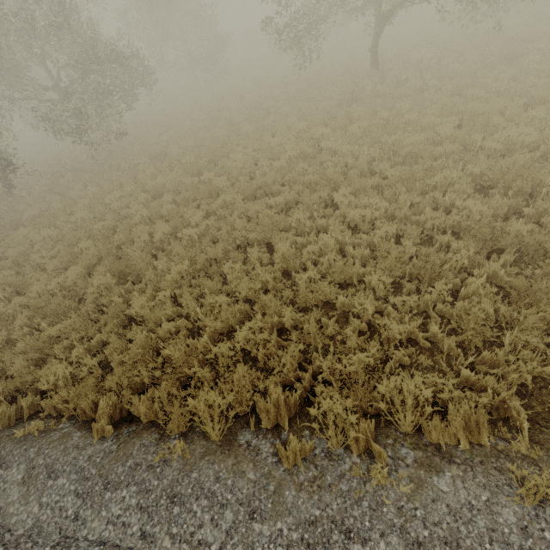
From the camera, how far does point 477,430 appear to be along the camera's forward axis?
10.2 feet

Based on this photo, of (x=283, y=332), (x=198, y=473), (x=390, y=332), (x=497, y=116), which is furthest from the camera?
(x=497, y=116)

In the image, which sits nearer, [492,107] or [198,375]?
[198,375]

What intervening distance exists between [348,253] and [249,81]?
2162 cm

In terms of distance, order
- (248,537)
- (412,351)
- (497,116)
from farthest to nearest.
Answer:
(497,116) > (412,351) > (248,537)

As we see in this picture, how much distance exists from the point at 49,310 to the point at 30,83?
1541 cm

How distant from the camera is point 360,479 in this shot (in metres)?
2.96

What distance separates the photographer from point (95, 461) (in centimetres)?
379

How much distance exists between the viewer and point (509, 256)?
15.4ft

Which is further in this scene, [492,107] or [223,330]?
[492,107]

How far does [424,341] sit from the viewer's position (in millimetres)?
4121

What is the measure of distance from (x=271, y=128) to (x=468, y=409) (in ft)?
40.7

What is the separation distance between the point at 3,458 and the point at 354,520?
5.13 meters

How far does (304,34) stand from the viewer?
575 inches

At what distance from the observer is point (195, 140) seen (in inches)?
547

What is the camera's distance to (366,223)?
618 cm

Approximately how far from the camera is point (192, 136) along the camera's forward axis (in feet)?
47.8

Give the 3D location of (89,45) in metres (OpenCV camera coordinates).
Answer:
(-9.84, -12.17, 14.62)

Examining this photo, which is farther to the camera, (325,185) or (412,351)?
(325,185)

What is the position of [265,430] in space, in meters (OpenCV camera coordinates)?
(-0.14, 2.13, 3.77)

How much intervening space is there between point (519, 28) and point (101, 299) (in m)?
20.2

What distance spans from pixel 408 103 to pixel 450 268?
765 cm

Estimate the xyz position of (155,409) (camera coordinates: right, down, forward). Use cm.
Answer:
(-191, 215, 439)
